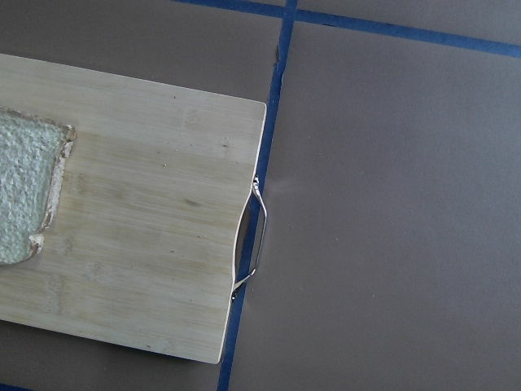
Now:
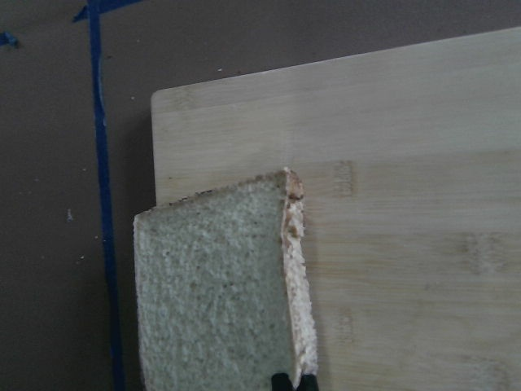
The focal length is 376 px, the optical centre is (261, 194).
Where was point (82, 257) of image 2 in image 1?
out of view
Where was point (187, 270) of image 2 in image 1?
out of view
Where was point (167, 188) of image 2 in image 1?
out of view
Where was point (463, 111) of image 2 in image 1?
[80, 110]
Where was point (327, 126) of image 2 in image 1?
[11, 96]
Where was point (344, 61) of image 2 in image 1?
[30, 61]
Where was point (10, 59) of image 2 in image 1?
out of view
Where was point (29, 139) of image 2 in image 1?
out of view
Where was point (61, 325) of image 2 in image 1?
out of view
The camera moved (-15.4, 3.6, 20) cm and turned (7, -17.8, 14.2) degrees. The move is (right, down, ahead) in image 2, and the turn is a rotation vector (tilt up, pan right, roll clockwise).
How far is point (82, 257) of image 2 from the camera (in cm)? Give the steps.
Match in image 1: out of view, so can't triangulate
Depth by eye ~ 26.5 cm
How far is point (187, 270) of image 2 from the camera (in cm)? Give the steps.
Match in image 1: out of view, so can't triangulate
Depth by eye ~ 17.2 cm
